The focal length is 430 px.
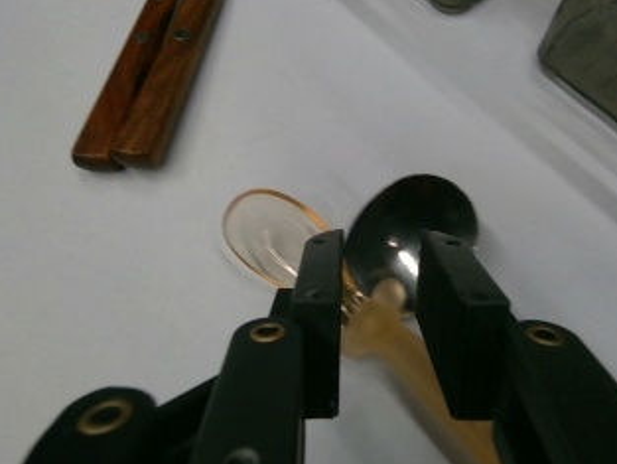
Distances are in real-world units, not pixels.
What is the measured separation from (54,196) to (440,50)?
0.530 feet

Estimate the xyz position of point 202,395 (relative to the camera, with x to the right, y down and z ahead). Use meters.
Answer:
(-0.015, 0.023, 0.062)

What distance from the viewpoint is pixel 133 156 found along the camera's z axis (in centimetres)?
15.4

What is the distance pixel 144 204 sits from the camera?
159 mm

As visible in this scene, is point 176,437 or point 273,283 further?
point 273,283

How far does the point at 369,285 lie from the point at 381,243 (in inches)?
0.47

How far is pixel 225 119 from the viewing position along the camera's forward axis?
6.74 inches

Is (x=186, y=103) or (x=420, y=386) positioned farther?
(x=186, y=103)

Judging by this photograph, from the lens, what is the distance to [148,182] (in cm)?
16.3

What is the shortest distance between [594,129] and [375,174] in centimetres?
8.3

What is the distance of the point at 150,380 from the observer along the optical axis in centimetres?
13.1

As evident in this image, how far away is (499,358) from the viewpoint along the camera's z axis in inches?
2.60

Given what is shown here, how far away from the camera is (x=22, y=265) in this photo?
0.15 meters

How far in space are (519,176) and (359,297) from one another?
80 mm

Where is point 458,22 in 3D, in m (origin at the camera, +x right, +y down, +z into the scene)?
(0.065, -0.090, 0.180)

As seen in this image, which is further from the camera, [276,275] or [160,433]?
[276,275]

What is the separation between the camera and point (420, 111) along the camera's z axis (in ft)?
0.53

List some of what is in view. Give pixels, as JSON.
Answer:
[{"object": "dark metal spoon", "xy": [412, 228]}, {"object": "clear amber plastic spoon", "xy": [269, 233]}]
